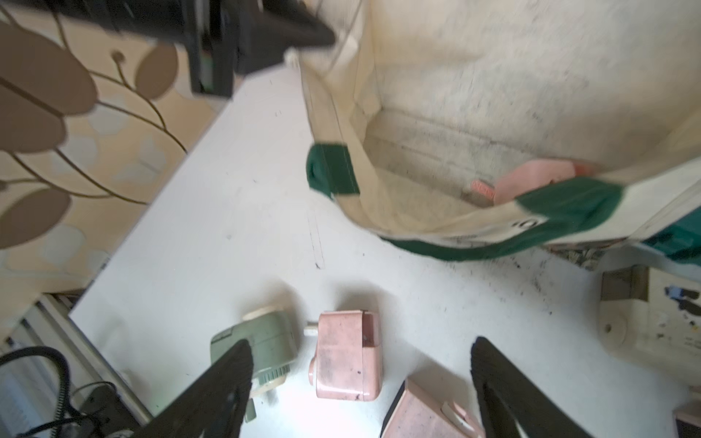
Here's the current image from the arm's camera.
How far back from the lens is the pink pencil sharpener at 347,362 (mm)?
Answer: Approximately 247 mm.
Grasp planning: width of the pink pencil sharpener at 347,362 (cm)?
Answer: Just about 7.1 cm.
